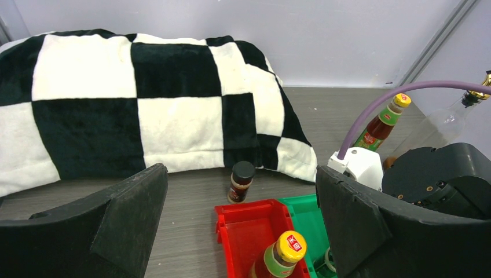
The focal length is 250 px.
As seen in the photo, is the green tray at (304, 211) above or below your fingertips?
below
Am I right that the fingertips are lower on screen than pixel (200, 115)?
yes
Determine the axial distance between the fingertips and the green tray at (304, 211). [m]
0.137 m
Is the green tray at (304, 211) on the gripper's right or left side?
right
